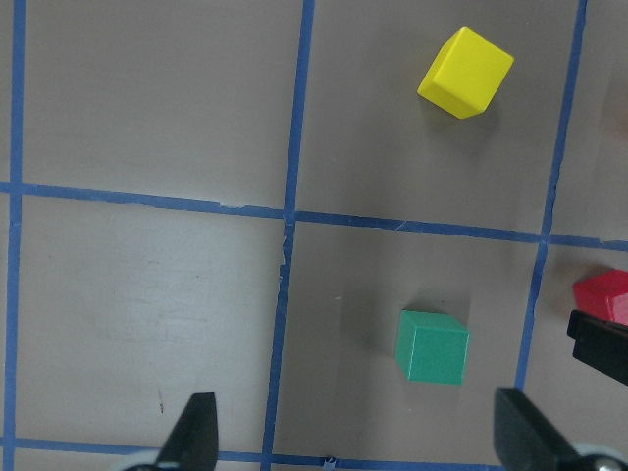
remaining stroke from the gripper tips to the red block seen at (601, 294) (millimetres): 242
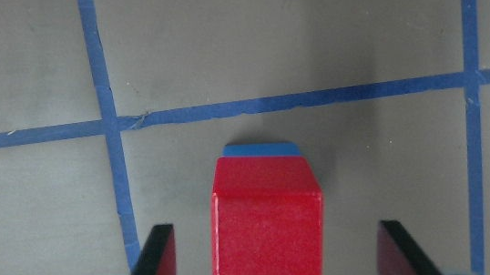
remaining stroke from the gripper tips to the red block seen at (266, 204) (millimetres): 25
